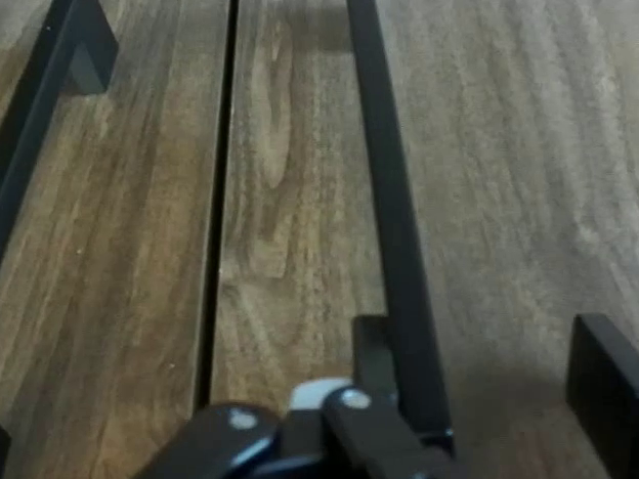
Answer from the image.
Query: From the camera, how far is the spot at (582, 305)?
Result: 18.9 cm
Query: Camera distance of the spot at (343, 340)?
Result: 19.3 cm
Query: Give the 3D distance separating the spot at (543, 392) and the black bar handle at pixel (387, 163).
Result: 6.7 cm
